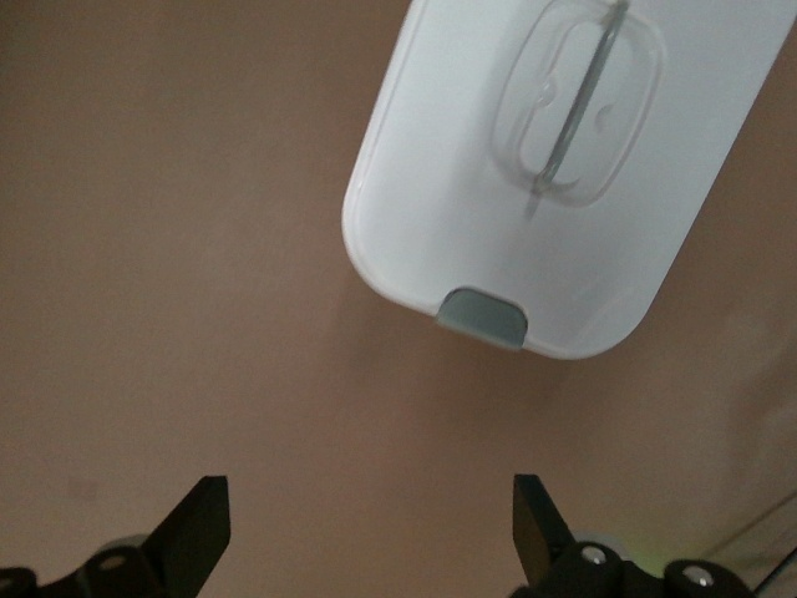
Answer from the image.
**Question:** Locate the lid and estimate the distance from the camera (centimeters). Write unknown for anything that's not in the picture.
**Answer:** 437,188, 32.0 cm

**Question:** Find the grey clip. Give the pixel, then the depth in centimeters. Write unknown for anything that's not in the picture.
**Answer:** 482,317, 34.3 cm

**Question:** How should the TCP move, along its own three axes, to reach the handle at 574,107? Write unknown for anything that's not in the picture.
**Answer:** Right by 12.4 cm, then up by 17.8 cm, then forward by 16.9 cm

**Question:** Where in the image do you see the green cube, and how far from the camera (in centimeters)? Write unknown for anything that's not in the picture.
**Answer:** unknown

